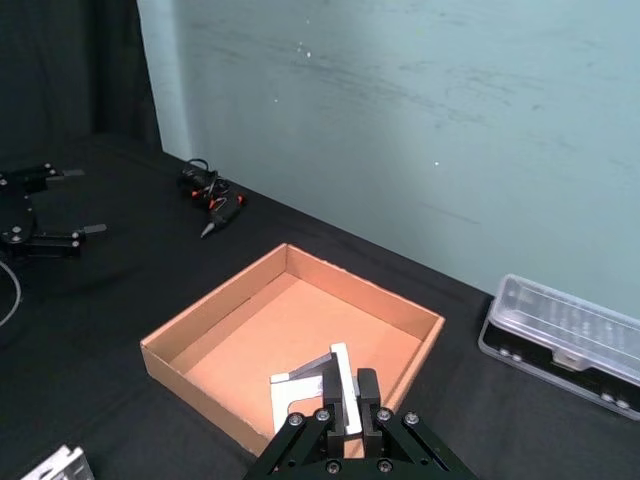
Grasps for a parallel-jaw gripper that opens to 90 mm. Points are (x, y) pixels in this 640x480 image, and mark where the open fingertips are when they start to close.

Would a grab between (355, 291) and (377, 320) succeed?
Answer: No

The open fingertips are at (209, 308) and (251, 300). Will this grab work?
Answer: No

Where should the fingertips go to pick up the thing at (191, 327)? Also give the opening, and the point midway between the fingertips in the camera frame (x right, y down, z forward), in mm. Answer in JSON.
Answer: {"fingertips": [[384, 378], [430, 391]], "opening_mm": 42, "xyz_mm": [80, 131, 357]}

